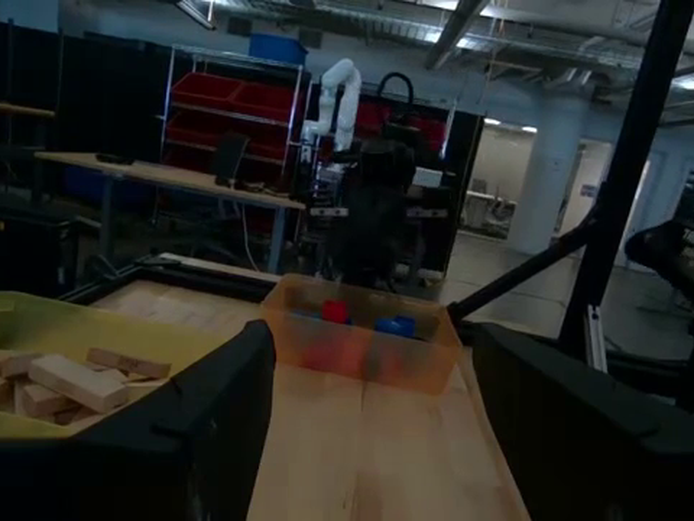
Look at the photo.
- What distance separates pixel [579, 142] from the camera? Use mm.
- Close to 4887 millimeters.
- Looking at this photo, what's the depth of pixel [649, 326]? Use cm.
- I'd say 367.4 centimeters.
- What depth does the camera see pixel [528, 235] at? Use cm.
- Its depth is about 502.1 centimeters.
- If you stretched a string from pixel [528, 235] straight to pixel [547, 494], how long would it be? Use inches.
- The distance is about 208.8 inches.
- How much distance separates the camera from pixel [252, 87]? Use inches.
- Around 159.2 inches.
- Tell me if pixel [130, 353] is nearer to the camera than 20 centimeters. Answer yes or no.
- no
